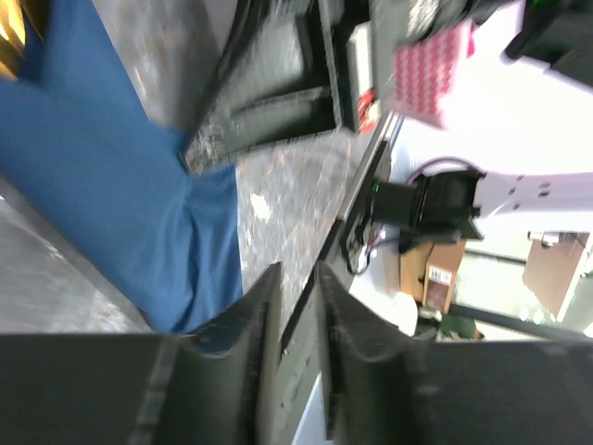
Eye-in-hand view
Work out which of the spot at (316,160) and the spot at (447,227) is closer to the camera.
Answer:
the spot at (316,160)
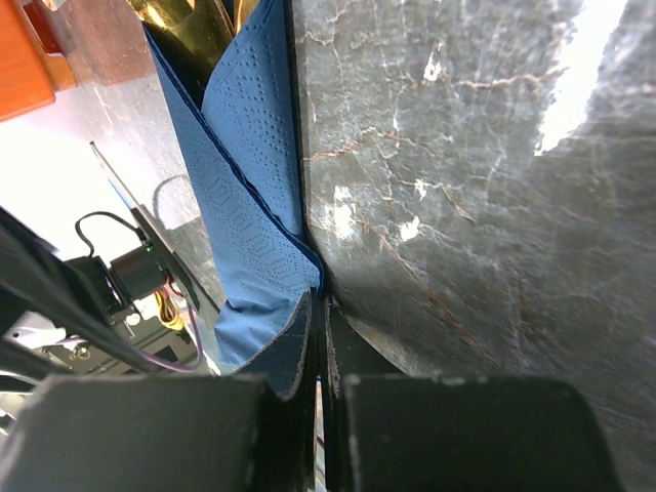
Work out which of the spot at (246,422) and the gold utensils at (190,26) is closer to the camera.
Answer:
the spot at (246,422)
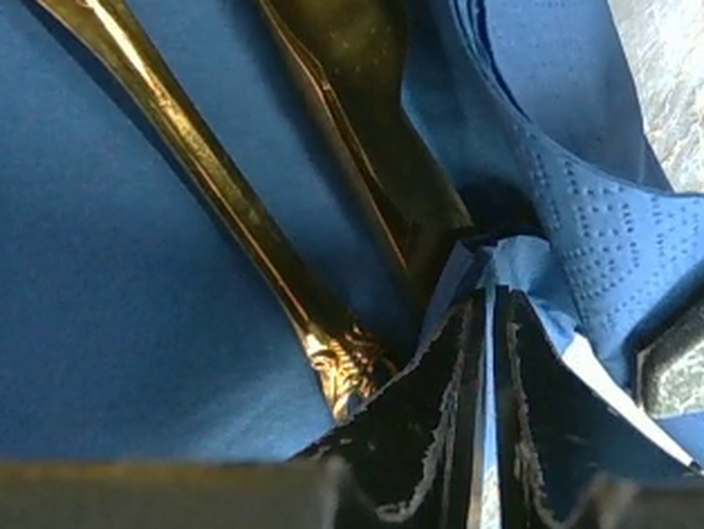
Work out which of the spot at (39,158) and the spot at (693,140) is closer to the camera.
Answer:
the spot at (39,158)
